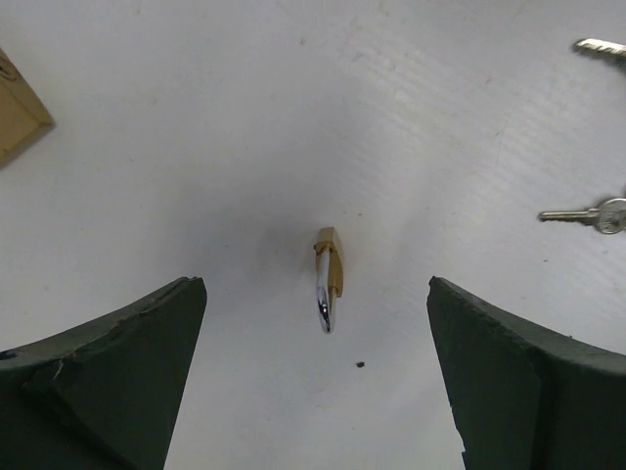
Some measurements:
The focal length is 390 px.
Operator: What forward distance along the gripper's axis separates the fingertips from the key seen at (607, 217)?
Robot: about 0.052 m
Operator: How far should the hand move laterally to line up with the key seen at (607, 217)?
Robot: right: 0.149 m
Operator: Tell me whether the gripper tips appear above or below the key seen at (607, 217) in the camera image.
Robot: below
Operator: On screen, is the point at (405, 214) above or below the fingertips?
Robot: above
